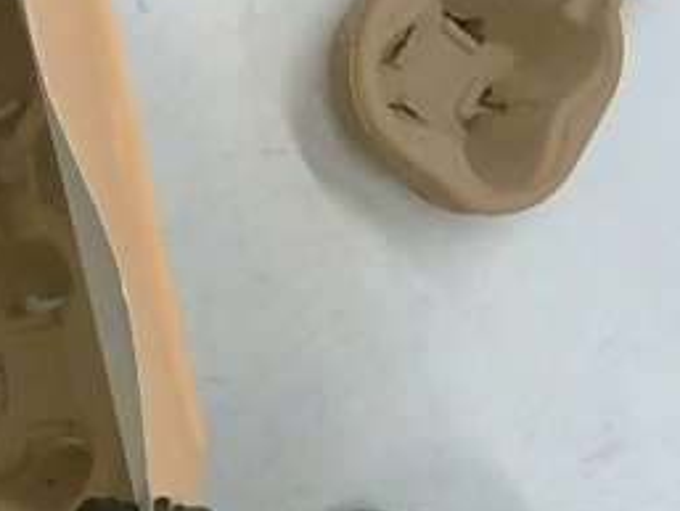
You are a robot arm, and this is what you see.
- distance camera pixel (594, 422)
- 52.3 cm
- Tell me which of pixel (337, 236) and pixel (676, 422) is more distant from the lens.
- pixel (676, 422)
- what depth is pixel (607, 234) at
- 52.3 cm
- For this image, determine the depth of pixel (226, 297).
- 43.4 cm
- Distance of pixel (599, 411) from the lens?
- 52.4 cm
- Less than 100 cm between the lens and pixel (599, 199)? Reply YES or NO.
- YES
